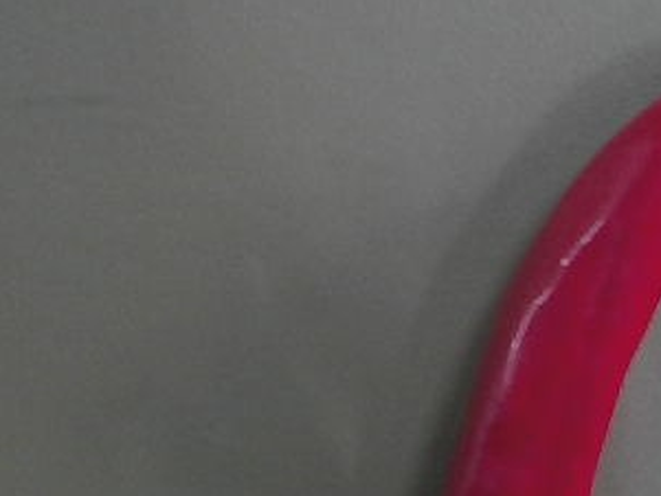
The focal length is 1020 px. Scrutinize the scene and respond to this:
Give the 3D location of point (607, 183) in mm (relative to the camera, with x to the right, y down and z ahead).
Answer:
(44, -10, 160)

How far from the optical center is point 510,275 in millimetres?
170

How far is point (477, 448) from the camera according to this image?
161 mm

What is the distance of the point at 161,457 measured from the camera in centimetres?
17.7

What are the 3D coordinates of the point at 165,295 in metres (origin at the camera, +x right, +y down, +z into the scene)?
(-0.027, 0.008, 0.176)

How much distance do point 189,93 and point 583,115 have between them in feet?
0.218

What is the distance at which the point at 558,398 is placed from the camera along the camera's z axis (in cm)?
15.8

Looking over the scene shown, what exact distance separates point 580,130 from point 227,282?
0.065 meters

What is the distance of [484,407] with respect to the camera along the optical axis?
0.162m

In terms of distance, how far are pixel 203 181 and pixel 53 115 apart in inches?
1.09

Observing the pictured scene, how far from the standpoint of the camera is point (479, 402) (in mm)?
163

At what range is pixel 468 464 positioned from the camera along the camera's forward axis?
0.162 meters

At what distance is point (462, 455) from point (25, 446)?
73 mm

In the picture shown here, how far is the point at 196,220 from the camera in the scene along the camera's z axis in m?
0.175

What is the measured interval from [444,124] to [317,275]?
0.109 ft

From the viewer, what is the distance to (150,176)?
0.575 ft

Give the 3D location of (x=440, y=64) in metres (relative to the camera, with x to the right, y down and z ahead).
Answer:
(0.018, -0.031, 0.170)
